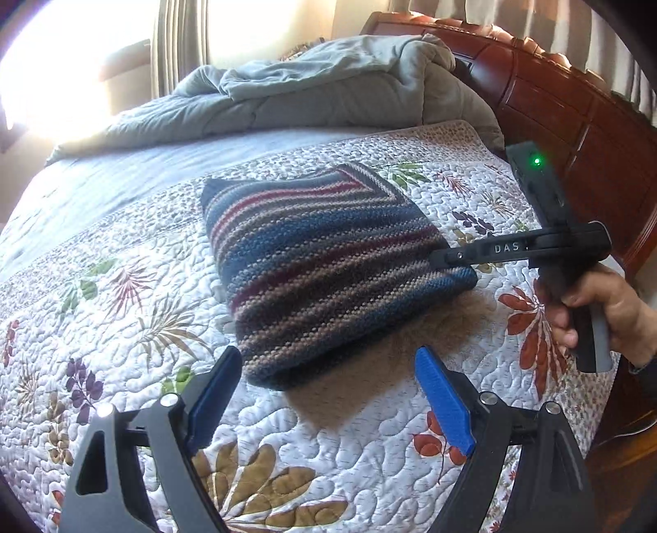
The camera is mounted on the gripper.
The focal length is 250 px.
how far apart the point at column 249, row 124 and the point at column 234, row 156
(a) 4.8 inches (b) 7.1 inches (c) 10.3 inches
b
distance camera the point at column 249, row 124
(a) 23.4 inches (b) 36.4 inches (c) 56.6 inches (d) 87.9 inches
a
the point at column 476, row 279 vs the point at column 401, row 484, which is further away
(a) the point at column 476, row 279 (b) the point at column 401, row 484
a
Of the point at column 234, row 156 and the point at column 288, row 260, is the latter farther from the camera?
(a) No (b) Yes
a
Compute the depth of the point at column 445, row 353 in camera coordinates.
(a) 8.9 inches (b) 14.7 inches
a
